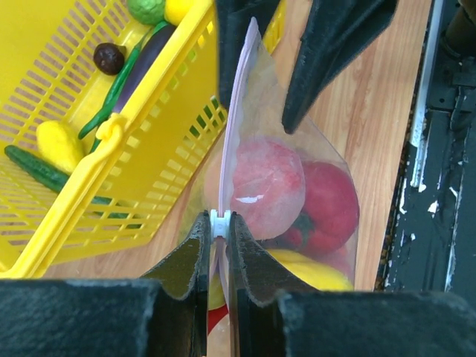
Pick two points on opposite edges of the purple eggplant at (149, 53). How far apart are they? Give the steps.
Actual size ~ 15.3 cm
Opposite edges: (114, 106), (169, 24)
Apparent size = sqrt((169 - 114)**2 + (106 - 24)**2) = 99 px
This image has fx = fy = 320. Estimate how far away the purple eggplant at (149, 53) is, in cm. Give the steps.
Distance = focal length * actual size / apparent size = 320 * 15.3 / 99 = 49.5 cm
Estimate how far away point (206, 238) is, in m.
0.111
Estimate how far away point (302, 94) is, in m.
0.142
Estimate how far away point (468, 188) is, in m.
0.384
